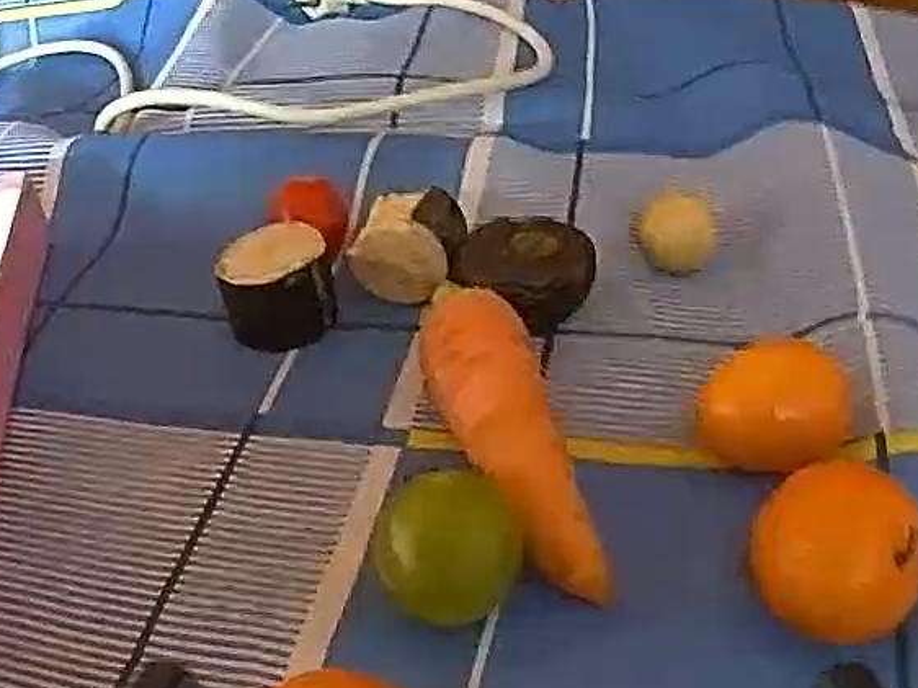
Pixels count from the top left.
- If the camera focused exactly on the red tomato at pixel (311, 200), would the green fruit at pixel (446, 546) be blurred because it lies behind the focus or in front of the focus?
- In front of the focus.
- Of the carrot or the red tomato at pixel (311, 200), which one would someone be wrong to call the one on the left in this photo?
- The carrot.
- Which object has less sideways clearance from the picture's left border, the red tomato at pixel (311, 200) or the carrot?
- The red tomato.
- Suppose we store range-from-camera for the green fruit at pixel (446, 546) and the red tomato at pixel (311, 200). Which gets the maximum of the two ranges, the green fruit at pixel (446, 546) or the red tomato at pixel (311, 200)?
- The red tomato.
